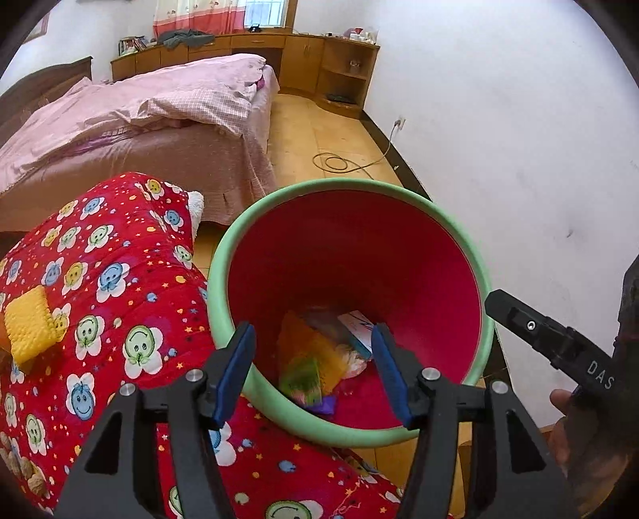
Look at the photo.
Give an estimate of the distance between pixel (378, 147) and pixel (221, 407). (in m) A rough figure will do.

Straight line: 1.97 m.

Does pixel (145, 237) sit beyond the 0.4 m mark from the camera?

no

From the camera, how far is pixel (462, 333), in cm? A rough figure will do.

I'd estimate 21 cm.

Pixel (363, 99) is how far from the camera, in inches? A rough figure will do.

Its depth is about 76 in.

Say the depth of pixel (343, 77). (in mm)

The depth is 1951 mm.

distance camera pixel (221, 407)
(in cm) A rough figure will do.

Roughly 6 cm from the viewpoint.

